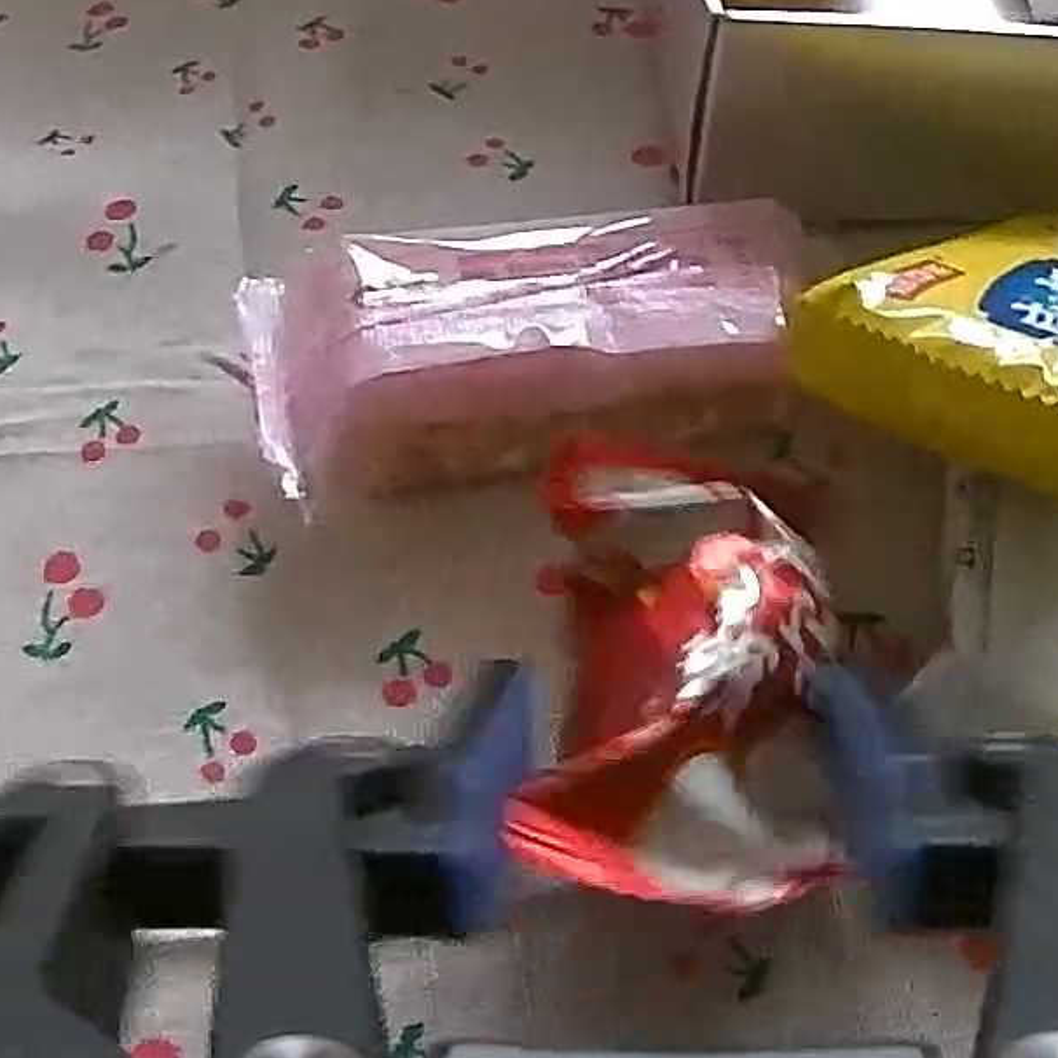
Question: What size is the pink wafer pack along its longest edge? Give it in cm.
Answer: 8.3 centimetres.

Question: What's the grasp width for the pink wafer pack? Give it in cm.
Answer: 3.9 centimetres.

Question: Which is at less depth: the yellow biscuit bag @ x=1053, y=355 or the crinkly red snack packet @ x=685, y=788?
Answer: The crinkly red snack packet.

